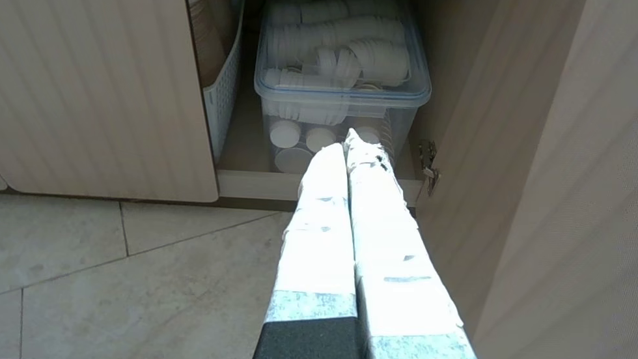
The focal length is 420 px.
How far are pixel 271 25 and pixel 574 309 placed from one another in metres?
0.692

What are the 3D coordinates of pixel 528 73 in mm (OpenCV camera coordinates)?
(238, -121, 477)

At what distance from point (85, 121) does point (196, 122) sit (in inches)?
7.23

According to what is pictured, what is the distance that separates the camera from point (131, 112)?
0.662 meters

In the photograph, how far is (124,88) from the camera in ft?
2.051

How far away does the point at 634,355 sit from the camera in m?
0.346

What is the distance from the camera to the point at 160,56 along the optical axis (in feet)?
1.912

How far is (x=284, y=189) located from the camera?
85.1 cm

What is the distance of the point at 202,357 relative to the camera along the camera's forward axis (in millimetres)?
700

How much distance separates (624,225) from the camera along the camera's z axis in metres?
0.353

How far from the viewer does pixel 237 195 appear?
2.829 ft

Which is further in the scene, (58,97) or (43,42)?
(58,97)

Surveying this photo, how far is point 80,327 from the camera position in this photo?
28.27 inches

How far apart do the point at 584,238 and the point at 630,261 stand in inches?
2.12

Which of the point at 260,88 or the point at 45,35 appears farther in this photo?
the point at 260,88

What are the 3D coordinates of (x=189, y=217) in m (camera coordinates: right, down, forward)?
(-0.276, 0.082, 0.879)

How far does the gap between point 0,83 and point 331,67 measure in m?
0.528

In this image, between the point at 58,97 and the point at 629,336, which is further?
the point at 58,97

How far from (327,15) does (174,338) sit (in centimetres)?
69.3

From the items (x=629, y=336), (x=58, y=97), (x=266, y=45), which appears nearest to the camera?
(x=629, y=336)

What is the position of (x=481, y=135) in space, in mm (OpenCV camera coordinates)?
(228, -61, 592)

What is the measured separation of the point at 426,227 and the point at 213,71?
0.496m

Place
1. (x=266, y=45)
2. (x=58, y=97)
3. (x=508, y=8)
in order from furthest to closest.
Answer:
(x=266, y=45), (x=58, y=97), (x=508, y=8)
